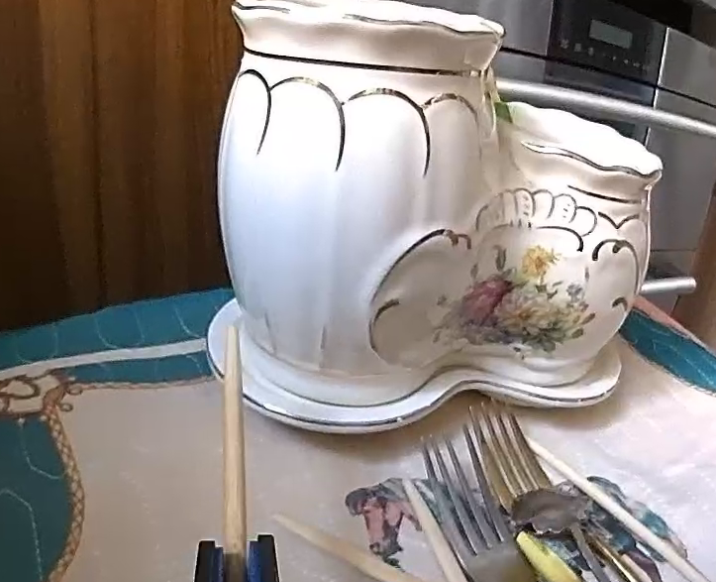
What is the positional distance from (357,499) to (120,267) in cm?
29.7

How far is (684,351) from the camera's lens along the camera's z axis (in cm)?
32.8

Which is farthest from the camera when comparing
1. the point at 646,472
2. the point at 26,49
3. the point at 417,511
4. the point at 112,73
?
the point at 112,73

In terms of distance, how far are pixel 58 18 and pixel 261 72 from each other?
0.244 m

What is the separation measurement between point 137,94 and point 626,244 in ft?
1.022

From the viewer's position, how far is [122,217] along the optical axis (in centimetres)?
40.7

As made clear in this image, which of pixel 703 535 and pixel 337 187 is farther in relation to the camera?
pixel 703 535

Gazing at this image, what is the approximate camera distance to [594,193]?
19.9 centimetres

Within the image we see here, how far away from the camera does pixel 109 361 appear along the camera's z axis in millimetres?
237

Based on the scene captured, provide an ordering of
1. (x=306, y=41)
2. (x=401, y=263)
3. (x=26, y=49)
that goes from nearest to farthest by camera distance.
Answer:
(x=306, y=41) < (x=401, y=263) < (x=26, y=49)

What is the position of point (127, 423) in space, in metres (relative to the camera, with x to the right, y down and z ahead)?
(-0.084, 0.048, 0.209)

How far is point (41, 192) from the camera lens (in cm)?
36.8

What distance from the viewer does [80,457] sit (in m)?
0.189

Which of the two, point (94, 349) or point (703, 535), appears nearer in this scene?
point (703, 535)

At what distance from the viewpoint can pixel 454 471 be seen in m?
0.217

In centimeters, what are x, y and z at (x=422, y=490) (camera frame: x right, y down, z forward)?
(2.4, 6.9, 20.7)

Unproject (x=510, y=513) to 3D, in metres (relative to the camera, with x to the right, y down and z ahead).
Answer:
(0.056, 0.075, 0.202)

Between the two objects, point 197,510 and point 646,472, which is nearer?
point 197,510

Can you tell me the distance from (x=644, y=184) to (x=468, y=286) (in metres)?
0.079

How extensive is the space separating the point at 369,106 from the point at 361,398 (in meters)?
0.101

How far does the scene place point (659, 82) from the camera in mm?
607

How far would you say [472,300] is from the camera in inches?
8.03

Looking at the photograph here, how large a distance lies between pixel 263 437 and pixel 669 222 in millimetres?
697
